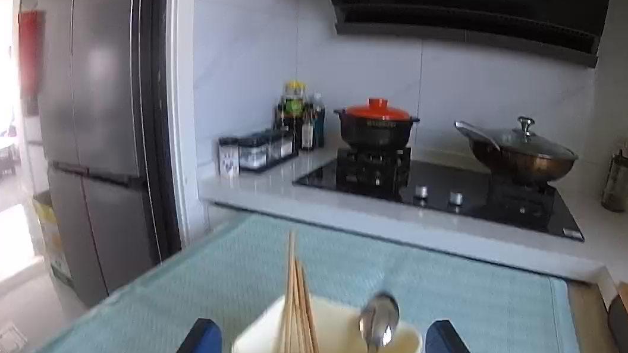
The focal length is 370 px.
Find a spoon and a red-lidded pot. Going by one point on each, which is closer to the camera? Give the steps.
Spoon: at (379, 319), depth ≈ 36.9 cm
Red-lidded pot: at (375, 126), depth ≈ 95.5 cm
Compare the depths: 36.9 < 95.5
Closer to the camera: spoon
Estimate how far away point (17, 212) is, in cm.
254.9
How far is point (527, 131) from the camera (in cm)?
84.9
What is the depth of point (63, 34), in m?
0.977
